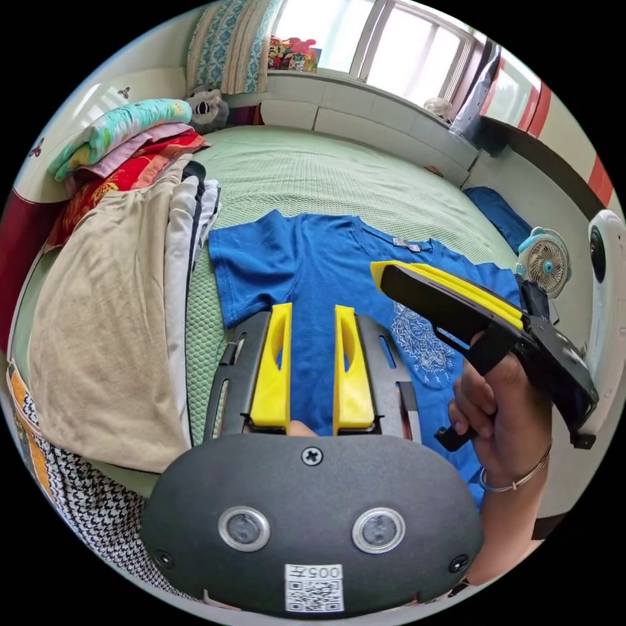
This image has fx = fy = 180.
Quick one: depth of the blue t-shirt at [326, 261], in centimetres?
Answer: 30.0 centimetres.
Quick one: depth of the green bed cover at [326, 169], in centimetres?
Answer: 52.9 centimetres.
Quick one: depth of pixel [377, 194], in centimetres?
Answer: 49.0 centimetres.
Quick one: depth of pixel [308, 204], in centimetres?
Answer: 37.7 centimetres.
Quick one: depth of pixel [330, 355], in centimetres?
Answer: 23.3 centimetres.
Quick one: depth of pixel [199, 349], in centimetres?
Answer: 20.8 centimetres.
